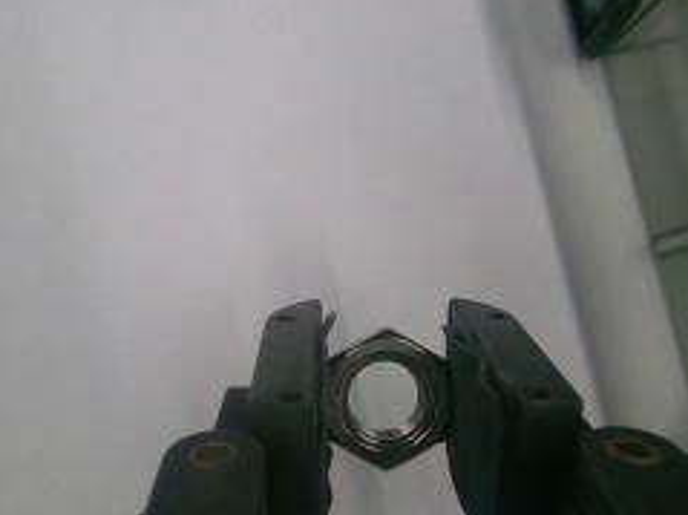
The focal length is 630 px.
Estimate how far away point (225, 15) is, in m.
0.14
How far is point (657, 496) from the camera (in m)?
0.06
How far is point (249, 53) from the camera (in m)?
0.14
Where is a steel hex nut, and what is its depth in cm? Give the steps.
Location: (387, 447)
Opposite edges: (358, 343), (415, 456)
Size in the image = √((415 − 358)² + (456 − 343)²) = 127 px
Actual size ≈ 1.8 cm
Distance from the camera = focal length × actual size ÷ size in the image = 630 × 1.8 ÷ 127 = 8.9 cm
